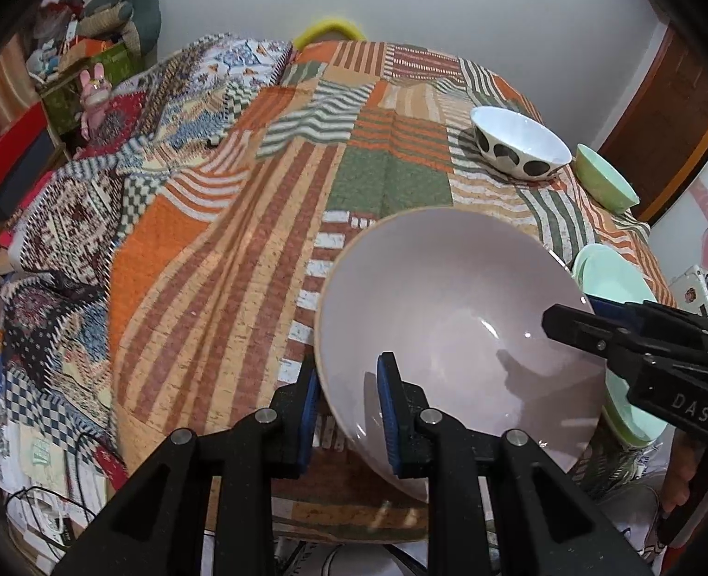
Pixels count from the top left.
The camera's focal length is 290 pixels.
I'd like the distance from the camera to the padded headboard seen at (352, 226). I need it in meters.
can't see any padded headboard
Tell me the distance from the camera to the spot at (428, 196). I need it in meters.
0.240
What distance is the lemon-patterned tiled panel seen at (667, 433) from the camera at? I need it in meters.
no lemon-patterned tiled panel in view
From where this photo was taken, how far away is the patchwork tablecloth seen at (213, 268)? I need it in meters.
0.199
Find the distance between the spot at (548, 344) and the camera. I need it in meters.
0.142
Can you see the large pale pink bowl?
yes
